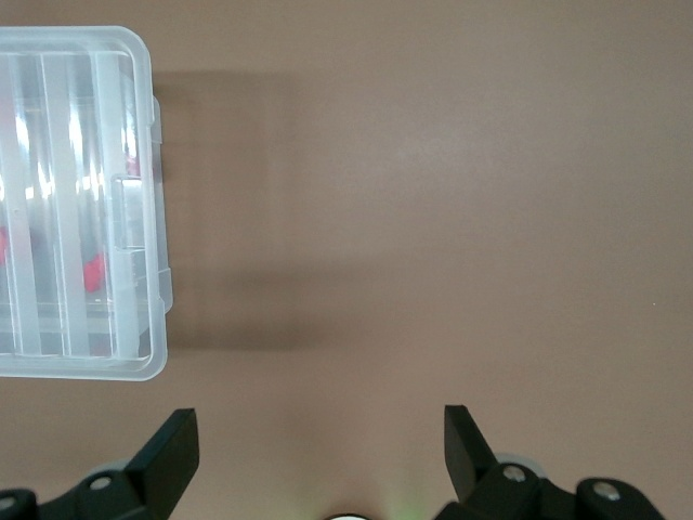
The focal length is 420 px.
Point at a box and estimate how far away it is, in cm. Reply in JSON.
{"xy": [65, 140], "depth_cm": 48.5}
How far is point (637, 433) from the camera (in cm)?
64.4
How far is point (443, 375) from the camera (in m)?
0.649
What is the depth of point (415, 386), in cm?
65.5
